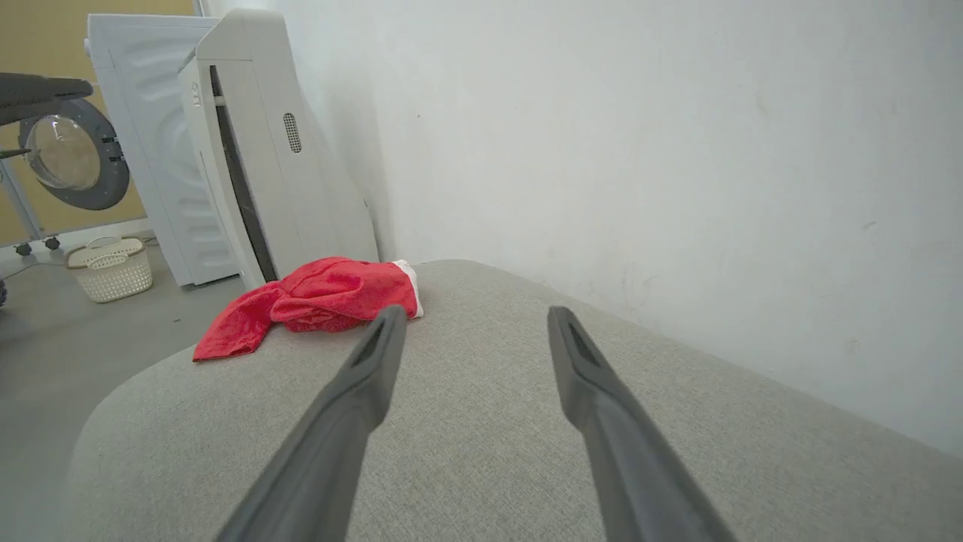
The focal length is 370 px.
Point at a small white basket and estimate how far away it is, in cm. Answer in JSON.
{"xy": [109, 267], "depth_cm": 124.4}
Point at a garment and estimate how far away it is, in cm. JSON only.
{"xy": [316, 300], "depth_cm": 37.1}
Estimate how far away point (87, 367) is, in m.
1.00
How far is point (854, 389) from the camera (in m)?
0.38
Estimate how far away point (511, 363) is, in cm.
33.0
